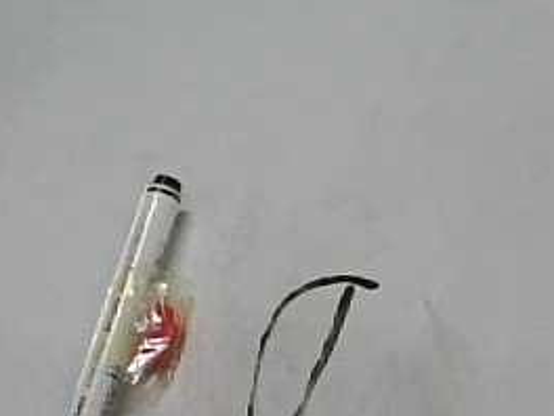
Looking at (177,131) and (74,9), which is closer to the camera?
(177,131)

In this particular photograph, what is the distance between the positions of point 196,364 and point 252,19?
16.2 cm

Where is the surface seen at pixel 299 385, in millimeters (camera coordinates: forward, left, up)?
(349, -8, -60)

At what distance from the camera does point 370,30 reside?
1.345 feet

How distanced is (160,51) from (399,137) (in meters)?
0.162

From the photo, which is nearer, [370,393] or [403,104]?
[370,393]

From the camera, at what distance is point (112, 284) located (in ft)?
1.296

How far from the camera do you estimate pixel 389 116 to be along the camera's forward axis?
1.254 feet

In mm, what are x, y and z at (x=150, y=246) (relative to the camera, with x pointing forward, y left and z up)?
(402, 50, -15)

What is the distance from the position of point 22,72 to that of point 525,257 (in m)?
0.342

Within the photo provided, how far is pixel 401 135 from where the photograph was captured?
1.228ft

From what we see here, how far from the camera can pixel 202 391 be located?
374 mm

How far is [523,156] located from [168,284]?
0.144 metres

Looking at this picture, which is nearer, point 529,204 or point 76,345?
point 529,204

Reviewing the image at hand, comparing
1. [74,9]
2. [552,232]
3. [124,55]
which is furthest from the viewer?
[74,9]

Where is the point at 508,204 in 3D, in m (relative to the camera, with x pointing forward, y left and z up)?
(0.334, -0.072, 0.001)

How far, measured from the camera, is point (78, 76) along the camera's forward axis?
20.82 inches

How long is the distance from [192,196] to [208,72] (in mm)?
64

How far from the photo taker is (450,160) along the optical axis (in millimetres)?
356

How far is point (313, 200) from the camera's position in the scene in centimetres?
38.5

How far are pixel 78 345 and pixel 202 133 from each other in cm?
10.6

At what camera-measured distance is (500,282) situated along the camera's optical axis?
32.2 cm

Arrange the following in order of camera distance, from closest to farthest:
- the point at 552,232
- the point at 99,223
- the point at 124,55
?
the point at 552,232, the point at 99,223, the point at 124,55
